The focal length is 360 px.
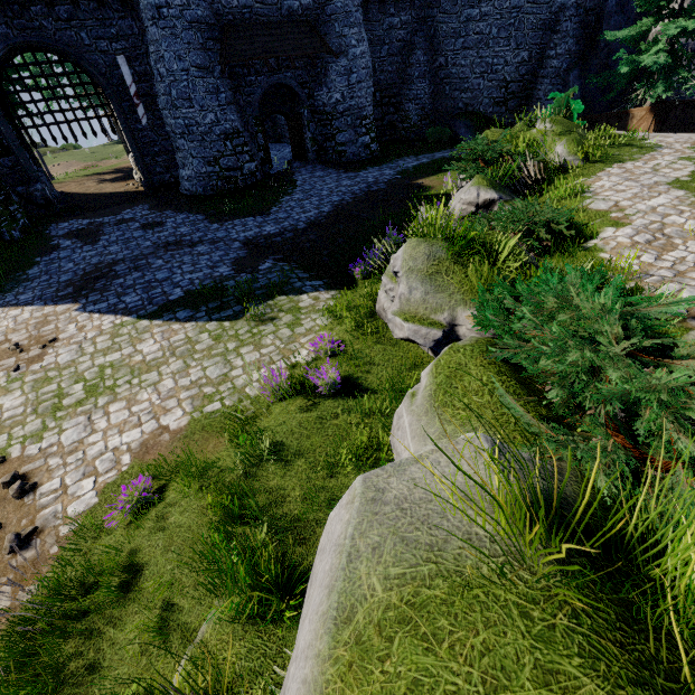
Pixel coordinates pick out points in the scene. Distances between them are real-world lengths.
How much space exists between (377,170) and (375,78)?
28.4ft

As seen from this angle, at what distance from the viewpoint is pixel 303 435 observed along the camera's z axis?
225 inches

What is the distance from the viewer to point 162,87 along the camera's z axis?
1668 centimetres

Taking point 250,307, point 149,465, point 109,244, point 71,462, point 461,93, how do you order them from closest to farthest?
1. point 149,465
2. point 71,462
3. point 250,307
4. point 109,244
5. point 461,93

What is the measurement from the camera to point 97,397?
7427 millimetres

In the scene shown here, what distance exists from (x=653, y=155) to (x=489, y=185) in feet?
20.4

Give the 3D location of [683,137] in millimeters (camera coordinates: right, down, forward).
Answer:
(11245, -7040, 12053)

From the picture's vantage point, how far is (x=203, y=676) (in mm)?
3253

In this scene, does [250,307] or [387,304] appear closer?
[387,304]

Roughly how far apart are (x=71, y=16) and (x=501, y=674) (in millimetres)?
25328

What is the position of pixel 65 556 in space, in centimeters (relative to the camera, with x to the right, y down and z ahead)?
(-397, 295, 501)

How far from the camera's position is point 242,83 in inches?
716

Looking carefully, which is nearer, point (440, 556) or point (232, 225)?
point (440, 556)

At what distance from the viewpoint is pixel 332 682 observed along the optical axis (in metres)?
1.55

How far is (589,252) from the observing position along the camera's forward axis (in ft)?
21.0

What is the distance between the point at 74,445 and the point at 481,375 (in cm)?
712

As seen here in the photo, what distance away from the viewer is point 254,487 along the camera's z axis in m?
5.11

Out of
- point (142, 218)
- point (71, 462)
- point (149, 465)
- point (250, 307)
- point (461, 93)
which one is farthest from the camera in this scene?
point (461, 93)

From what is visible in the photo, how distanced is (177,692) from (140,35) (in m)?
24.8

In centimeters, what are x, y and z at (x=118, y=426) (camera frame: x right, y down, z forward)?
(-435, 151, 679)

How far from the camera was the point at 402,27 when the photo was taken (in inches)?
883

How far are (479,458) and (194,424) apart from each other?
5.75m
